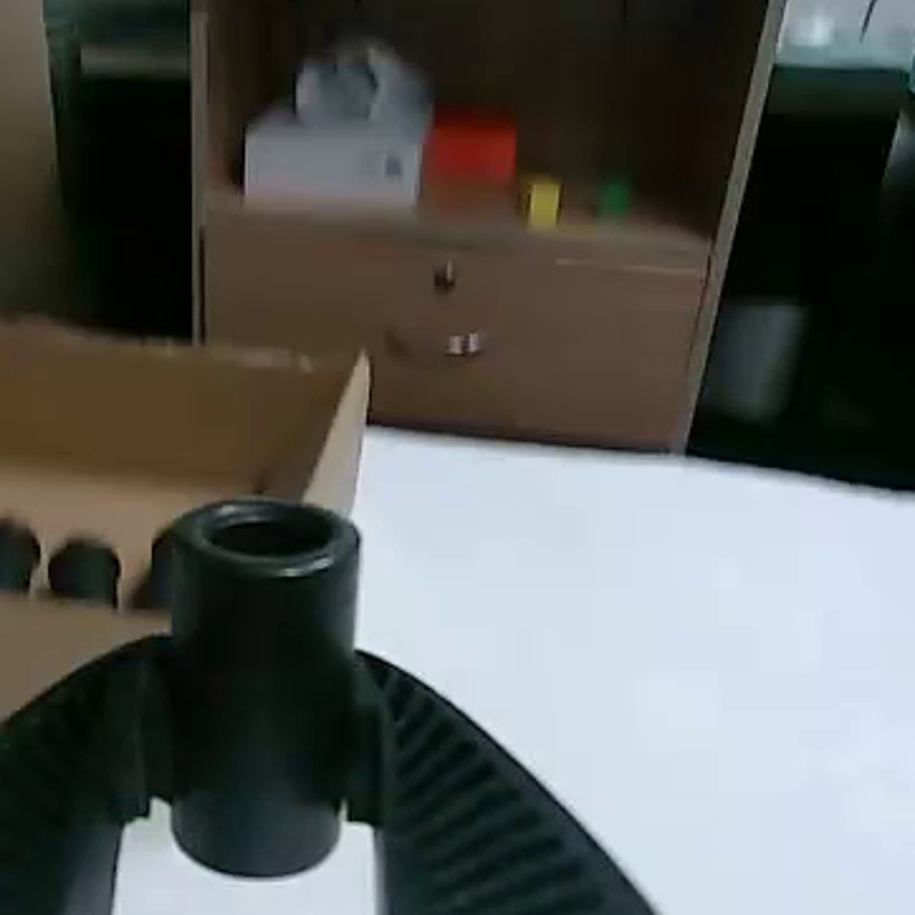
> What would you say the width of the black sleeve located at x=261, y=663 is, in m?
Something like 0.020 metres.
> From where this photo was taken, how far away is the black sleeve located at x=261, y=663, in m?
The black sleeve located at x=261, y=663 sits about 0.119 metres away.
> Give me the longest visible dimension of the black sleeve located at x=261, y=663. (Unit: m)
Maybe 0.043 metres.
